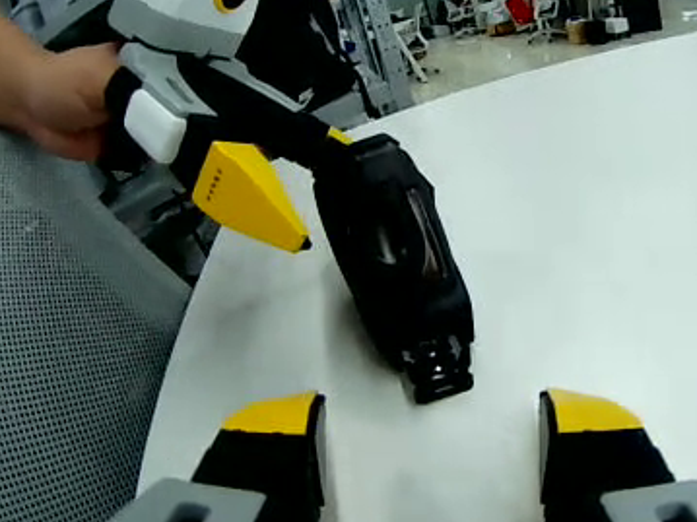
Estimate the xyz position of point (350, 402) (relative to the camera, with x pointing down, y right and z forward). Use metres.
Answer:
(0.062, -0.001, 0.173)

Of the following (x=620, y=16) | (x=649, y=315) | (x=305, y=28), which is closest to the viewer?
(x=649, y=315)

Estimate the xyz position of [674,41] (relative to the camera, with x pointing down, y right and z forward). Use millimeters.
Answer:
(-348, 519, 437)

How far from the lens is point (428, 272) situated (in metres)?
0.156

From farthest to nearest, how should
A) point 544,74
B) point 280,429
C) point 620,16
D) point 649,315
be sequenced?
point 620,16
point 544,74
point 649,315
point 280,429

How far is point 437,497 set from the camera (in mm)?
123

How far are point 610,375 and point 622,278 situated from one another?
0.057 meters

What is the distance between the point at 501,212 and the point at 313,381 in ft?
0.508

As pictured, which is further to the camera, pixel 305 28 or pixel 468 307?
pixel 305 28

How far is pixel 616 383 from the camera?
0.125 m

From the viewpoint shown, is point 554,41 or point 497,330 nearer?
point 497,330

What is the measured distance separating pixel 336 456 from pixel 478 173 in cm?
23.4

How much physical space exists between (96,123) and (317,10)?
949 millimetres

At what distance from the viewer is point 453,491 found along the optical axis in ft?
0.402

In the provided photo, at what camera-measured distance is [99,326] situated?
0.230m

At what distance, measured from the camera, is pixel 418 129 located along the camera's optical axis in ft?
1.448

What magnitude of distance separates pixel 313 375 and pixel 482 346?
8.1 cm

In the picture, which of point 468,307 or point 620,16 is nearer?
point 468,307

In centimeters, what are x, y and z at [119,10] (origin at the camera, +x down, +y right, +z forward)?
(-12.2, -13.1, 16.4)

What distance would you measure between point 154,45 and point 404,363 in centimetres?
18.9

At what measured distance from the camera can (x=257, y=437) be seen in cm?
9.3

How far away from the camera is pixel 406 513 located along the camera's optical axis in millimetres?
122

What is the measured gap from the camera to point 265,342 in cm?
23.0
